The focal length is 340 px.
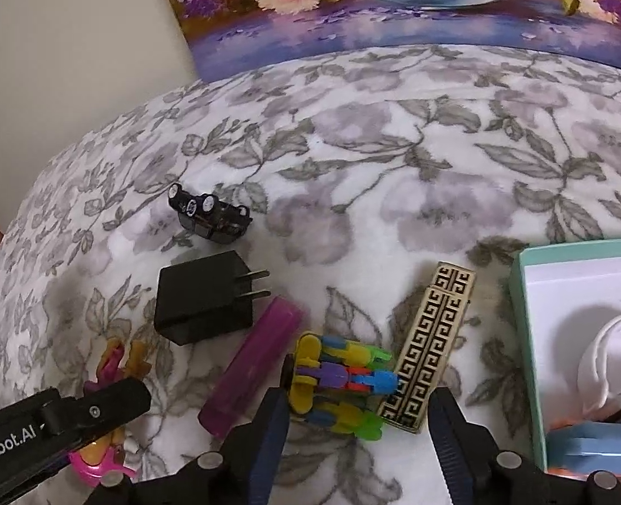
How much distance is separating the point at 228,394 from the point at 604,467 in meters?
0.170

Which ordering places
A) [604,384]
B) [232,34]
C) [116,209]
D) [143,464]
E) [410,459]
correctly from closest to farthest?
[604,384] → [410,459] → [143,464] → [116,209] → [232,34]

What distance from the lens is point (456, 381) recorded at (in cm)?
13.5

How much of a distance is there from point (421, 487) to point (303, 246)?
14.5 centimetres

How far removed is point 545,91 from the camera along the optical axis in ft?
0.728

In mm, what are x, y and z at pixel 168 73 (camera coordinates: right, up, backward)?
(-228, 288, -452)

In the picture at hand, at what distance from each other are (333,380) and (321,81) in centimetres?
29.5

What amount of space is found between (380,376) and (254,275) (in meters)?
0.094

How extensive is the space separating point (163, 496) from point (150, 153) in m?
0.371

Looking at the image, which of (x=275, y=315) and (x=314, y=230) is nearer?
(x=275, y=315)

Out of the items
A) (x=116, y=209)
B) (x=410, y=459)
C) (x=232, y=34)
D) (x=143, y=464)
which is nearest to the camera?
(x=410, y=459)

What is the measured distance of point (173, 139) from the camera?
13.74 inches

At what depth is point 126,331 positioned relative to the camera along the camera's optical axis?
8.57 inches

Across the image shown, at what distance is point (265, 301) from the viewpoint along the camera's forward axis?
7.53 inches

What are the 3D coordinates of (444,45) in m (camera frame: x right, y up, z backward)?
(0.134, 0.234, -0.304)

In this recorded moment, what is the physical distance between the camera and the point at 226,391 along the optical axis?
15.9cm

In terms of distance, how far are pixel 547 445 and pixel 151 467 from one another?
0.205 meters

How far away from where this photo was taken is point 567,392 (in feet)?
0.365

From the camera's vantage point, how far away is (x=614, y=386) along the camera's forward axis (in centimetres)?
10.2

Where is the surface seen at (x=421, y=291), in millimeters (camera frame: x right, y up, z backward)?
(56, -19, -165)

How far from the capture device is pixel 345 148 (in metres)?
0.238

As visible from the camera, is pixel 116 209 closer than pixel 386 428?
No

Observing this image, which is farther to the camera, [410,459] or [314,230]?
[314,230]
